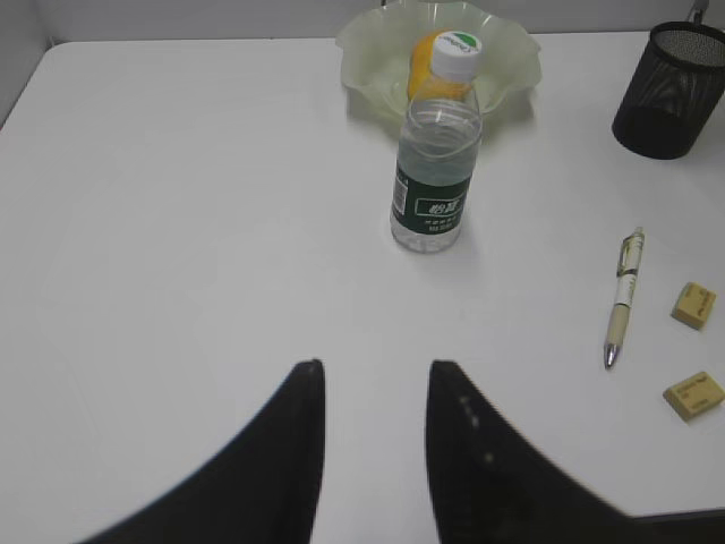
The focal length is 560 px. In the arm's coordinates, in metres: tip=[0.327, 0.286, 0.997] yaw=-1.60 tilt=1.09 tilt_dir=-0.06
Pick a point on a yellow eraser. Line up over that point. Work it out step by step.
Yellow eraser: at (698, 393)
Going straight down, the gripper lands: below the picture
Offset right in the picture ≈ 0.225 m
Offset up in the picture ≈ 0.120 m
Picture right, in the arm's axes = (cos(yaw), sin(yaw)) = (cos(-1.60), sin(-1.60)) = (-0.029, -1.000)
Picture up, in the arm's axes = (-sin(yaw), cos(yaw)) = (1.000, -0.029)
Move = offset right × picture right + offset up × picture up = 0.225 × (-0.029, -1.000) + 0.120 × (1.000, -0.029) = (0.113, -0.228) m
New position = tip + move = (0.327, 0.286) + (0.113, -0.228) = (0.440, 0.058) m
Distance to move = √(0.113² + (-0.228)²) = 0.254 m
Already lined up (within 0.02 m)? 0.254 ≥ 0.02, so no
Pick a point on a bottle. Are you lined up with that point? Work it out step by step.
Bottle: at (442, 129)
Going straight down, the gripper lands: below the picture
Offset right in the picture ≈ 0.054 m
Offset up in the picture ≈ 0.250 m
Picture right, in the arm's axes = (cos(yaw), sin(yaw)) = (cos(-1.60), sin(-1.60)) = (-0.029, -1.000)
Picture up, in the arm's axes = (-sin(yaw), cos(yaw)) = (1.000, -0.029)
Move = offset right × picture right + offset up × picture up = 0.054 × (-0.029, -1.000) + 0.250 × (1.000, -0.029) = (0.248, -0.061) m
New position = tip + move = (0.327, 0.286) + (0.248, -0.061) = (0.575, 0.225) m
Distance to move = √(0.248² + (-0.061)²) = 0.255 m
Lined up (within 0.02 m)? 0.255 ≥ 0.02, so no
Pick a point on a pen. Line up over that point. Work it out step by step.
Pen: at (630, 254)
Going straight down, the gripper lands: below the picture
Offset right in the picture ≈ 0.219 m
Offset up in the picture ≈ 0.240 m
Picture right, in the arm's axes = (cos(yaw), sin(yaw)) = (cos(-1.60), sin(-1.60)) = (-0.029, -1.000)
Picture up, in the arm's axes = (-sin(yaw), cos(yaw)) = (1.000, -0.029)
Move = offset right × picture right + offset up × picture up = 0.219 × (-0.029, -1.000) + 0.240 × (1.000, -0.029) = (0.234, -0.226) m
New position = tip + move = (0.327, 0.286) + (0.234, -0.226) = (0.561, 0.060) m
Distance to move = √(0.234² + (-0.226)²) = 0.325 m
Already lined up (within 0.02 m)? 0.325 ≥ 0.02, so no
